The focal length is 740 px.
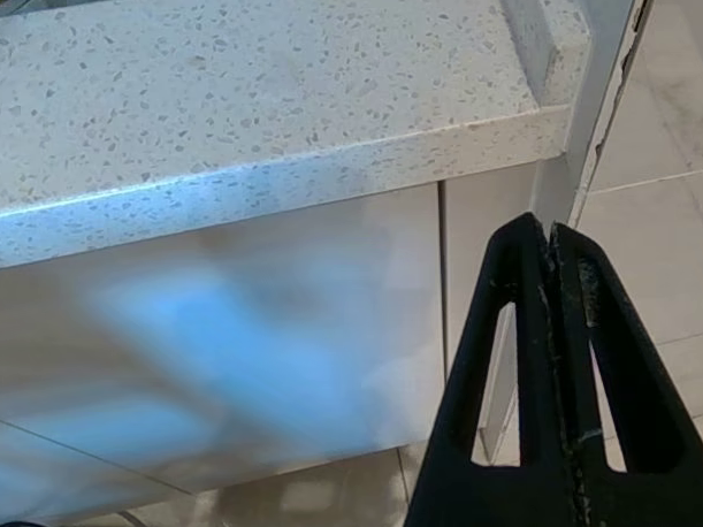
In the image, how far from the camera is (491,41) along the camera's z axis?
30.6 cm

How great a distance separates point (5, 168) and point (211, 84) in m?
0.08

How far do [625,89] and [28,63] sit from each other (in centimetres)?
24.3

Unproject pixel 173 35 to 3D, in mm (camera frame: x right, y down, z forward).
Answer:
(-73, -96, 327)

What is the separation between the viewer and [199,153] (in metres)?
0.30

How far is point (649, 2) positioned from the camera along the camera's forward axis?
8.57 inches

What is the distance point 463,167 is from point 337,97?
0.196 ft

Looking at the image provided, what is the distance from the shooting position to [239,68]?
316 millimetres

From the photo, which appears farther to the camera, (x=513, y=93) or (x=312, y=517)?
(x=312, y=517)

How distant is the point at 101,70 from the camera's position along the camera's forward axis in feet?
1.06

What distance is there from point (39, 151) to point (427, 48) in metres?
0.16

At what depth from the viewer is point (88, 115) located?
12.39 inches

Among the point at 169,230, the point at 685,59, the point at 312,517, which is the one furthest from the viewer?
the point at 312,517

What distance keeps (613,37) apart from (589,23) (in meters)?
0.02

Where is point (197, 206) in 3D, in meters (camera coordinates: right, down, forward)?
(-0.061, -0.023, 0.312)

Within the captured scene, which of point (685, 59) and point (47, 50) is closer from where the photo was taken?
point (685, 59)

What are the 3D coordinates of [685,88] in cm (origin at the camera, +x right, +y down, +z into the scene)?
(12.6, -6.7, 26.2)

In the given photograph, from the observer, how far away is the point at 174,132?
1.005ft

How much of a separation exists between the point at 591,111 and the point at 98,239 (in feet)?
0.68

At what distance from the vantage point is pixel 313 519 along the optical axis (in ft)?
3.28

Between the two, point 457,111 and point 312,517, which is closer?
point 457,111

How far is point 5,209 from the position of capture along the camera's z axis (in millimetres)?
301

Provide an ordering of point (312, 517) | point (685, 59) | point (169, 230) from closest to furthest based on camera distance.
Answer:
1. point (685, 59)
2. point (169, 230)
3. point (312, 517)
